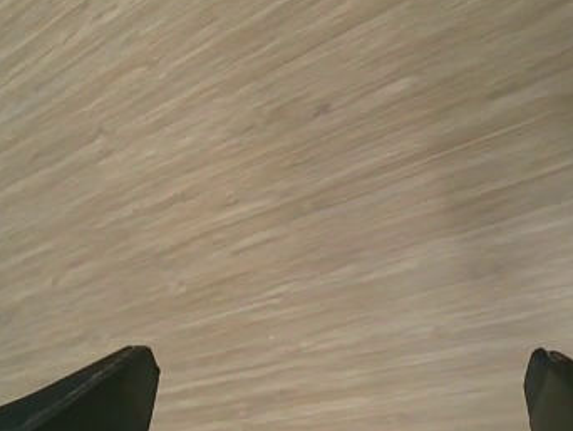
Operator: What depth does the camera see point (153, 171) at? Tell me briefly.
Robot: Its depth is about 37.0 cm.
Operator: If I'm looking through this camera, how far away is point (149, 72)? Tell me briefly.
Robot: It's 35.6 cm away.
Operator: Determine whether point (438, 207) is positioned farther from the camera than point (196, 198).
Robot: No
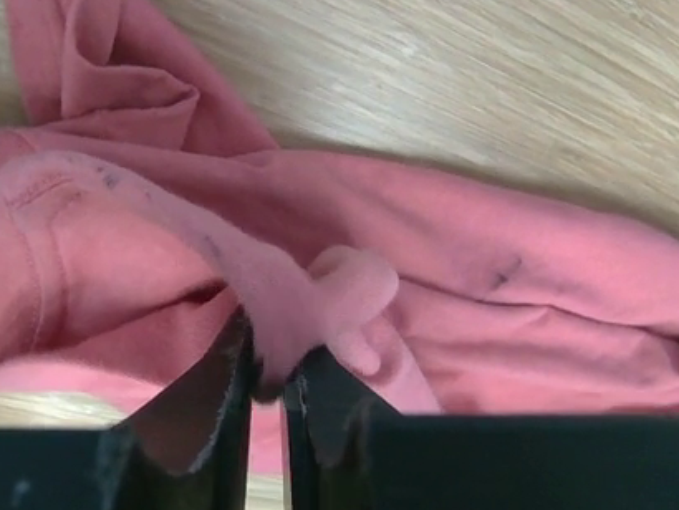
Operator: What depth does the camera see point (524, 366) at? Tell me briefly.
Robot: Its depth is about 32.1 cm.
Operator: If I'm looking through this camera, how far away is point (63, 274)? Tell me briefly.
Robot: It's 21.4 cm away.
Operator: Determine whether point (676, 292) is positioned farther from the camera than point (113, 52).
Robot: Yes
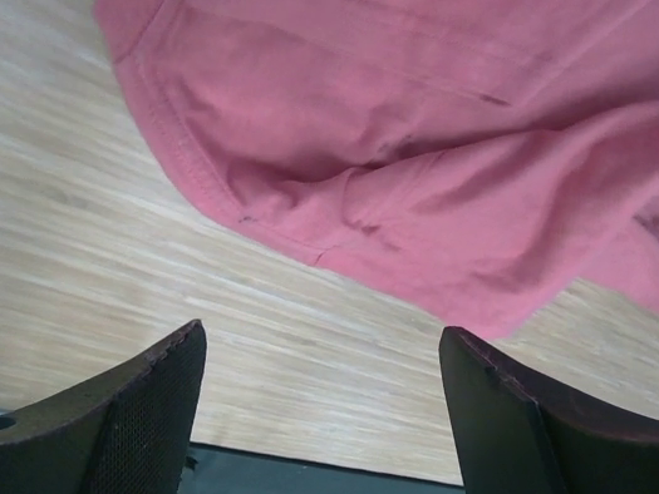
Operator: What depth does the camera see point (132, 237) at? Tell me briefly.
Robot: Its depth is about 24.2 cm.
Operator: If I'm looking through this camera, how far away is point (265, 403)? Tell me briefly.
Robot: It's 33.2 cm away.
Operator: Determine whether point (654, 228) is positioned farther from the camera than point (178, 162).
Robot: Yes
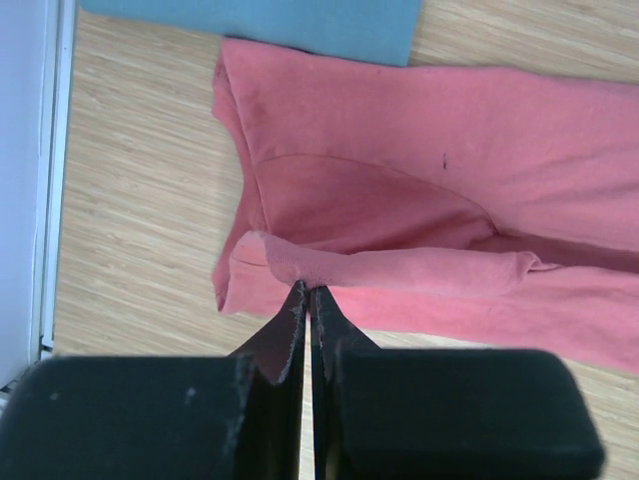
Operator: What depth does the camera see point (173, 118) at? Tell me briefly.
Robot: Its depth is about 34.3 cm.
Operator: If I'm looking through this camera, how far away is point (424, 131)? Tell me briefly.
Robot: It's 31.4 cm away.
Operator: Determine whether point (476, 255) is positioned farther from the camera than point (459, 312).
Robot: No
